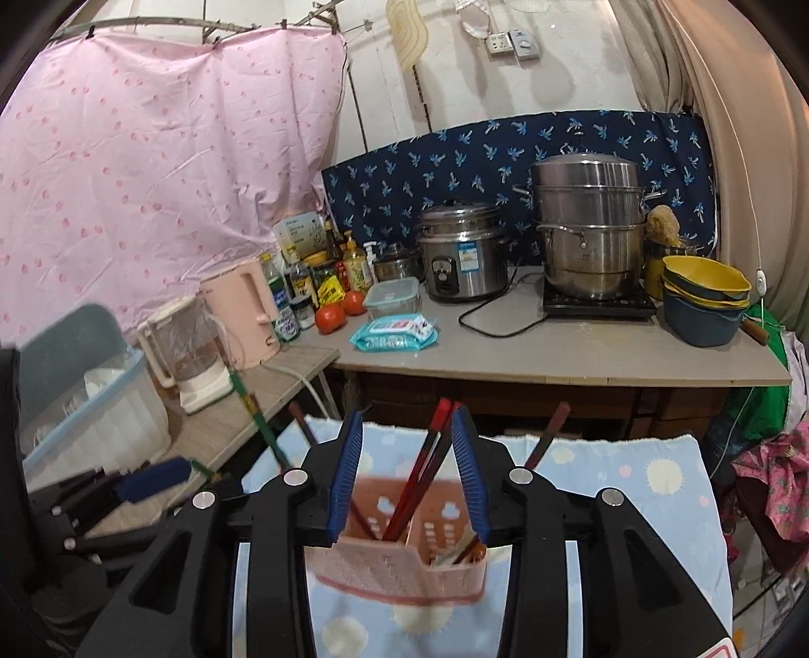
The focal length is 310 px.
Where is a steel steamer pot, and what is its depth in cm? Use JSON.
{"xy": [461, 238], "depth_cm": 76.7}
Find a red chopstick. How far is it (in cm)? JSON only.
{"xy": [293, 407], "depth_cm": 24.9}
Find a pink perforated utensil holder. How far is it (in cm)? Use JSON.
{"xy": [392, 572], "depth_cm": 20.0}
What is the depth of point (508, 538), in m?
0.064
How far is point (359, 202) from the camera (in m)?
1.152
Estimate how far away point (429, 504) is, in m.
0.239
